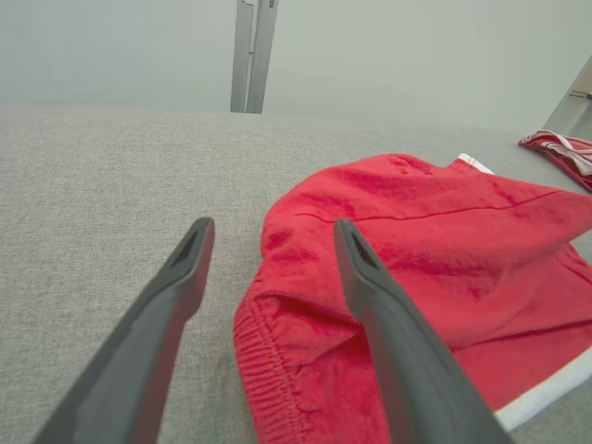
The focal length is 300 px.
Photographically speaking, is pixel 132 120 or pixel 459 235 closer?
pixel 459 235

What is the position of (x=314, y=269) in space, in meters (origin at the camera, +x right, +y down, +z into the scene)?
(0.008, 0.020, 0.131)

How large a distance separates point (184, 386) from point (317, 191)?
4.83 inches

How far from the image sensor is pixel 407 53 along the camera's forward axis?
72.3cm

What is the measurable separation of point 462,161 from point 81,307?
358mm

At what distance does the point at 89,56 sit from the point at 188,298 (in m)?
0.672

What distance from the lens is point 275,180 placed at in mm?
269

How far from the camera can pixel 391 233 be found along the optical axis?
16.7 centimetres

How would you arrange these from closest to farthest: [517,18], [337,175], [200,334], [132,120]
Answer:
1. [200,334]
2. [337,175]
3. [132,120]
4. [517,18]

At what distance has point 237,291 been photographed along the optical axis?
0.585 feet

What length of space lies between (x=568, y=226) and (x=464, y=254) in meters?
0.075

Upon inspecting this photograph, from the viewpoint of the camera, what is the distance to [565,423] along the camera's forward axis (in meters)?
0.178

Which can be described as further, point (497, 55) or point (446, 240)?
point (497, 55)

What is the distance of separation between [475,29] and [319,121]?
598 millimetres

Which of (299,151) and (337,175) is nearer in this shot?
(337,175)

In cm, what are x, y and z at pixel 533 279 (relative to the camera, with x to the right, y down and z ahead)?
(14.8, 3.6, 20.1)

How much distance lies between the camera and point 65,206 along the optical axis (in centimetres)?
19.4

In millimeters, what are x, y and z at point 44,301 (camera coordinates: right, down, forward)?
(-135, 43, 146)

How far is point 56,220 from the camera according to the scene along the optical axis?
0.184 metres

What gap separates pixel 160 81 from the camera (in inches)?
23.45

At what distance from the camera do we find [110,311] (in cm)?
15.2

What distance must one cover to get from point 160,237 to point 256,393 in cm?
12.2

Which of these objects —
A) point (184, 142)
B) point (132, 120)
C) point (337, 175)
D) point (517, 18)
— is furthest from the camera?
point (517, 18)
